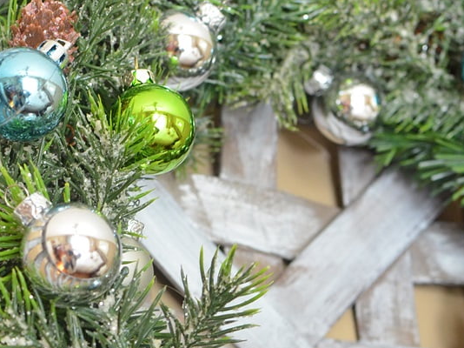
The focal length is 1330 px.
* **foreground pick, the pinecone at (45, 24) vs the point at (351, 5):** the pinecone at (45, 24)
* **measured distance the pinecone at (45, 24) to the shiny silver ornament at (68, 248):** 5.0 inches
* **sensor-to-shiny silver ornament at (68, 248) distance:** 20.3 inches
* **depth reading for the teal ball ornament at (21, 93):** 21.4 inches
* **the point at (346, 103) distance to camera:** 28.8 inches
